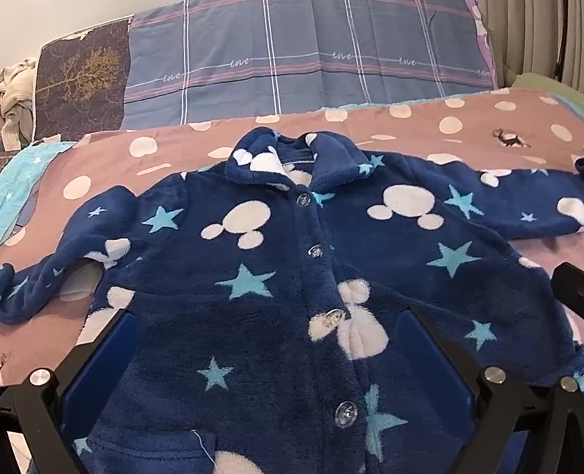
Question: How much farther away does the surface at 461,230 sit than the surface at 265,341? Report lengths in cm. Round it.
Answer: about 8 centimetres

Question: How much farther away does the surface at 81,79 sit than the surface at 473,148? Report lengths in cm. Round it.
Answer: about 41 centimetres

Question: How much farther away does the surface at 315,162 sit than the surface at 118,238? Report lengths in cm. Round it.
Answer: about 12 centimetres

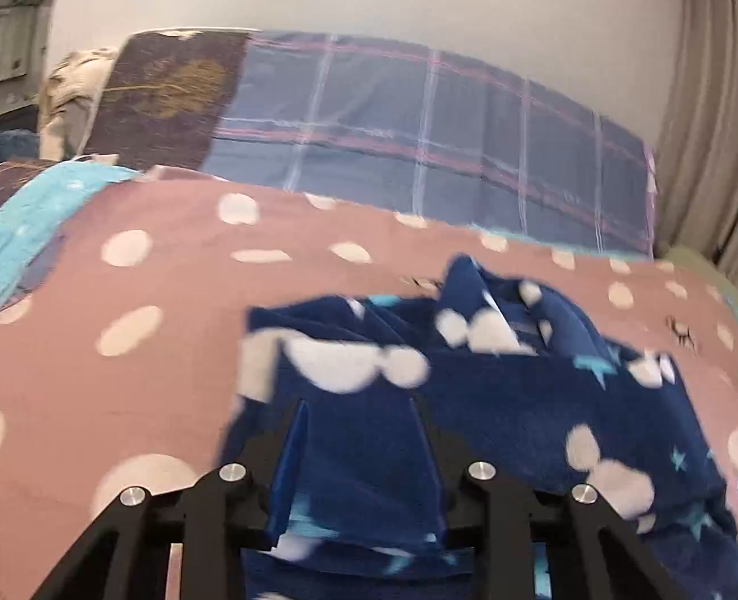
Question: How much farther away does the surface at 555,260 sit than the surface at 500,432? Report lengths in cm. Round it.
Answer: about 56 centimetres

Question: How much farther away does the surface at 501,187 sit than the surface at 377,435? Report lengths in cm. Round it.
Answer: about 70 centimetres

